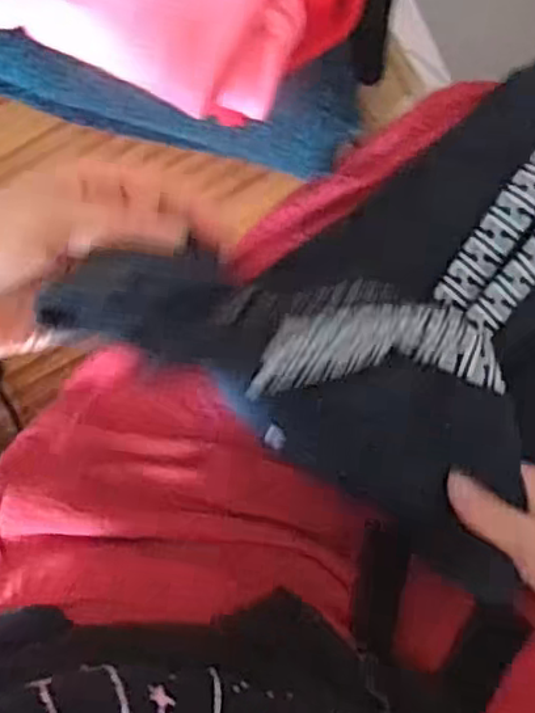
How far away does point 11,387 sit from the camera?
58.1 centimetres

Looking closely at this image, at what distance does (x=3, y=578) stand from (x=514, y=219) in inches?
14.00

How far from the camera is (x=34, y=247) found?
0.299 m

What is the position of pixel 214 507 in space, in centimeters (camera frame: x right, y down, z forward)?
(-3.1, 8.4, 45.9)

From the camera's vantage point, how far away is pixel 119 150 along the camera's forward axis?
21.74 inches

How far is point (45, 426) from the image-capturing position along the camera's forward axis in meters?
0.521

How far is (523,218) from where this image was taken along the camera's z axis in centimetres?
46.2

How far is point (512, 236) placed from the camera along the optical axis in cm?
46.3

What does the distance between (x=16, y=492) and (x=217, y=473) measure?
4.53 inches

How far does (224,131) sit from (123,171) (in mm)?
154

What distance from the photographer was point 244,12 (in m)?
0.374

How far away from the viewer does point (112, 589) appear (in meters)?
0.433

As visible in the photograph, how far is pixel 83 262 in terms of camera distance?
0.305 m

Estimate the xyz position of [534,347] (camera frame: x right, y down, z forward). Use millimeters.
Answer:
(157, -7, 484)

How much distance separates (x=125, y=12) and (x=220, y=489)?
10.39 inches

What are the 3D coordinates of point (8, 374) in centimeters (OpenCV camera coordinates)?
(-19.1, 1.1, 58.1)

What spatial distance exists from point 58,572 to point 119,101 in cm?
27.4
